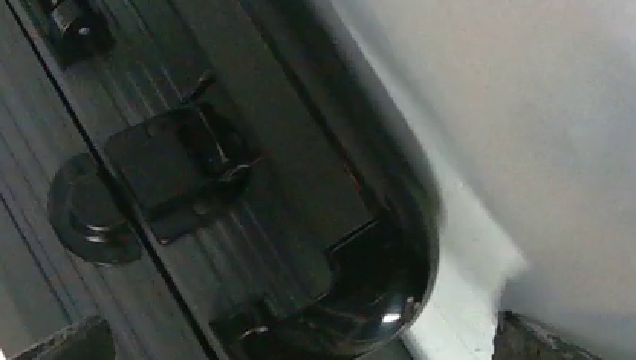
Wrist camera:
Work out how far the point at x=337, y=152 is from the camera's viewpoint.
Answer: The point at x=337, y=152 sits about 5.5 inches away.
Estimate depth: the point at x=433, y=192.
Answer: Estimated at 5.8 inches.
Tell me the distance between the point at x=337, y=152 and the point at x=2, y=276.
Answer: Looks like 3.8 inches.
